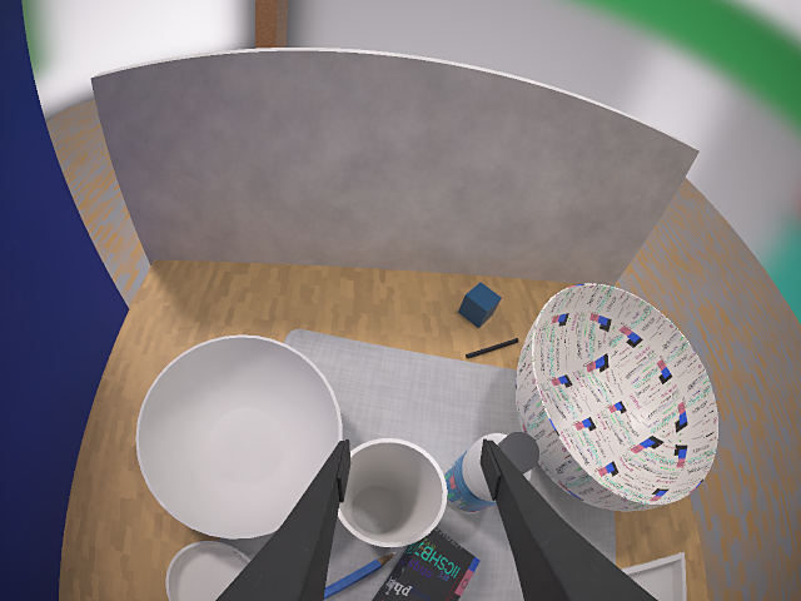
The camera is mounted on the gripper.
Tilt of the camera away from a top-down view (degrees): 41
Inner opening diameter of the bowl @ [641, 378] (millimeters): 247
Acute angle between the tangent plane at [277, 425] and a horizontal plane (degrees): 3
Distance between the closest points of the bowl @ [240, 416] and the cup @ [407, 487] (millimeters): 12
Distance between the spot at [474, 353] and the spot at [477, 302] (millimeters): 63
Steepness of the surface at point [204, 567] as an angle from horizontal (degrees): 0
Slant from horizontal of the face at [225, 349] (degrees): 64
